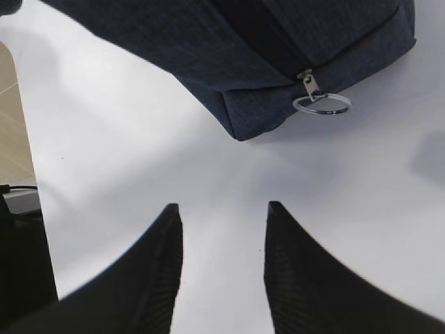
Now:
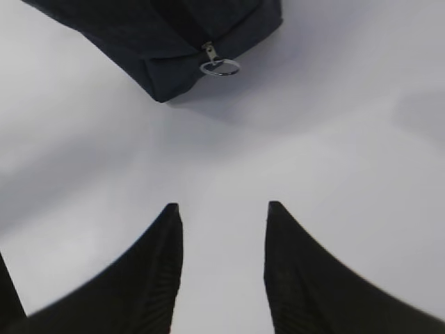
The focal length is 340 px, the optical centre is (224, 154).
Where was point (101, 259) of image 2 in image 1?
hidden
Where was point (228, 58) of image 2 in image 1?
[333, 92]
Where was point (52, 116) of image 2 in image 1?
[123, 146]
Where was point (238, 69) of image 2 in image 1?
[348, 107]
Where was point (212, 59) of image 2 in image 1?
[311, 93]
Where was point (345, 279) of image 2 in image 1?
on the gripper
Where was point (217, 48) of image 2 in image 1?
[318, 78]
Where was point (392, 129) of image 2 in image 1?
out of view
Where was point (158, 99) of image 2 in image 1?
[237, 137]
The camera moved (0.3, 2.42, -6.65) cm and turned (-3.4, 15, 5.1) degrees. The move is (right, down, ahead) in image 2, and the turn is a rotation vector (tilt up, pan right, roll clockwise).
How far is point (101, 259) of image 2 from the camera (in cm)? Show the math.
Same point in image 1: hidden, so can't triangulate
Depth by eye ≈ 32.0 cm
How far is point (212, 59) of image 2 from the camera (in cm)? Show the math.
Same point in image 1: (311, 93)
Lens distortion: small
Without the rotation = (311, 93) rotated by (3.4, -15, -5.1) degrees = (214, 70)
Parallax in y = 70 - 59 = 11 px
Pixels from centre = 70 - 154 = -84 px
Depth = (focal length · move down - pixels from centre · move ahead) / parallax = (340 · 2.42 - (-84) · (-6.65)) / 11 = (822.8 - 558.6) / 11 = 264.2 / 11 = 24.0 cm
